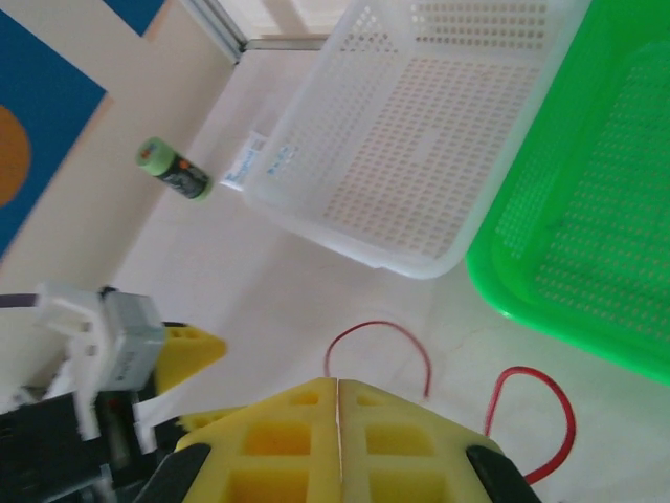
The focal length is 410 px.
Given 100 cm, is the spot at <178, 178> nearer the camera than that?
Yes
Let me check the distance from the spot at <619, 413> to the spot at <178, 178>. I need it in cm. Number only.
58.3
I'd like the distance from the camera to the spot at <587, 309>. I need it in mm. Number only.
359
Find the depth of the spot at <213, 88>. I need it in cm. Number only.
80.8
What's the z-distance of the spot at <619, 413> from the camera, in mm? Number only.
326
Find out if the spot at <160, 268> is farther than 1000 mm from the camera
No
